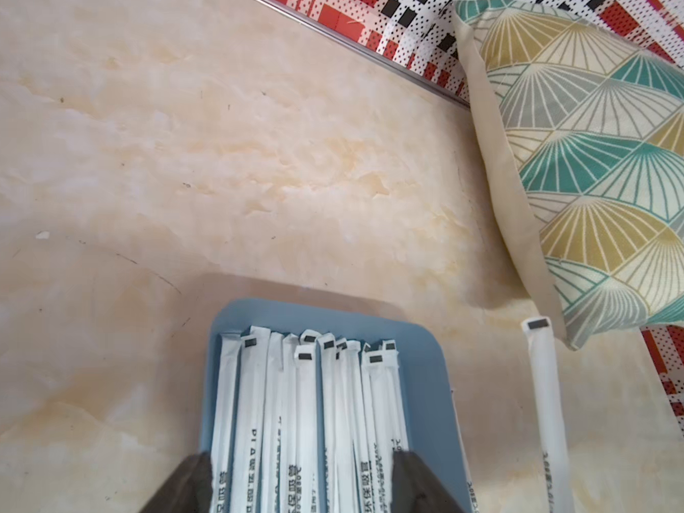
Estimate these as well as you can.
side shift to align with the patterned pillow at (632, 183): 30.5 centimetres right
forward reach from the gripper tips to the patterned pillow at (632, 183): 25.2 centimetres
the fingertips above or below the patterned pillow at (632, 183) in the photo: below
